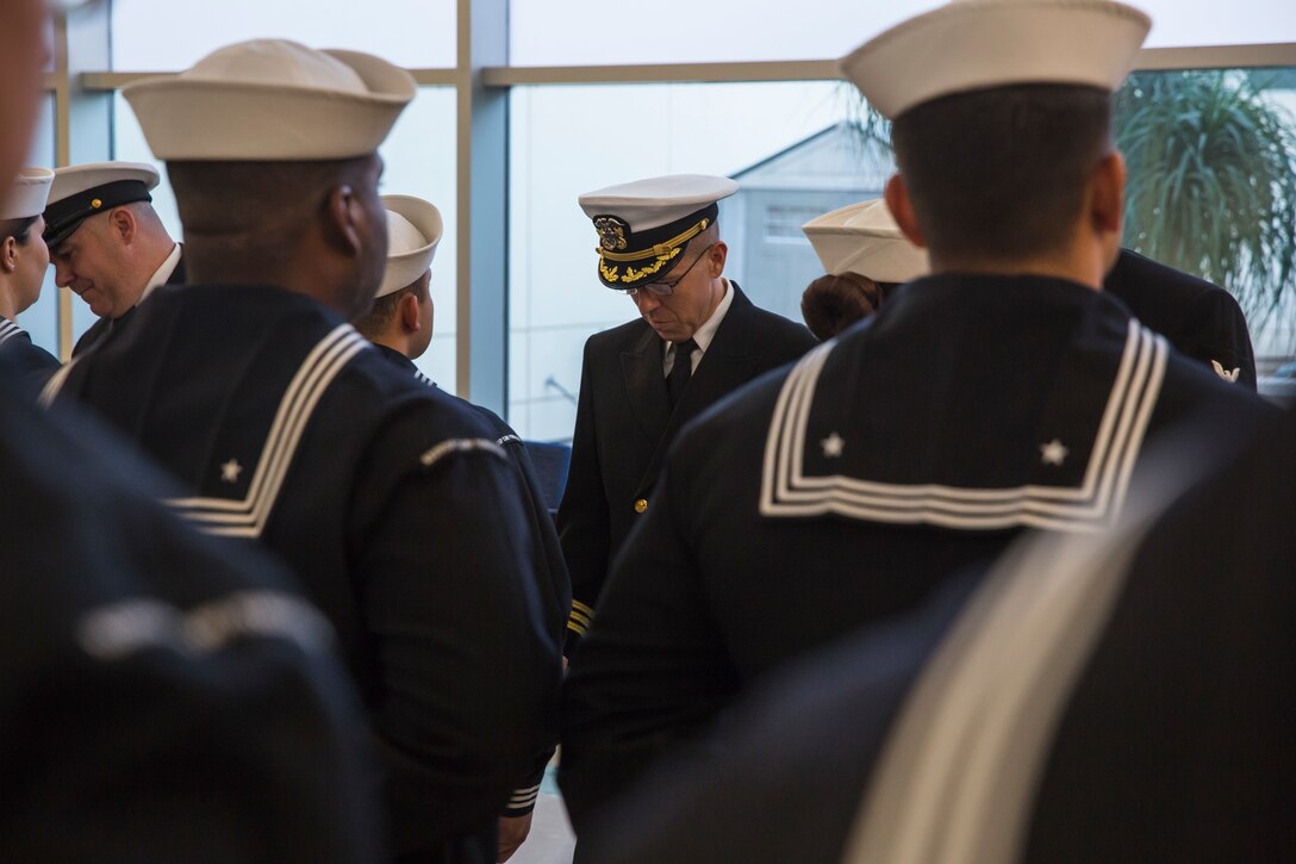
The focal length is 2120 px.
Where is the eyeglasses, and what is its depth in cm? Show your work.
Position in the image: (665, 284)
Endpoints: (628, 296), (715, 244)
Size in the image = √((715 - 628)² + (296 - 244)²) = 101 px
True size ≈ 16.4 cm
Distance from the camera = focal length × true size / size in the image = 2120 × 16.4 / 101 = 344.2 cm
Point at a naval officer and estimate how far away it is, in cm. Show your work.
Position in the image: (402, 350)
Endpoints: (397, 194), (521, 844)
Size in the image = √((521 - 397)² + (844 - 194)²) = 662 px
True size ≈ 84.9 cm
Distance from the camera = focal length × true size / size in the image = 2120 × 84.9 / 662 = 271.9 cm
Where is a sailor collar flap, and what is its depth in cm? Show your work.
Position in the image: (970, 414)
Endpoints: (767, 449), (1160, 383)
Size in the image = √((1160 - 767)² + (449 - 383)²) = 399 px
True size ≈ 36.1 cm
Distance from the camera = focal length × true size / size in the image = 2120 × 36.1 / 399 = 191.8 cm
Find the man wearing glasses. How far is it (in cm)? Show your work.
Position in the image: (654, 361)
Endpoints: (569, 653), (705, 178)
Size in the image = √((705 - 569)² + (653 - 178)²) = 494 px
True size ≈ 80.2 cm
Distance from the camera = focal length × true size / size in the image = 2120 × 80.2 / 494 = 344.2 cm
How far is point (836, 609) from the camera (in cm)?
195.3
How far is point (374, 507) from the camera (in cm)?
206.6
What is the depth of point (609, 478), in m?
3.418
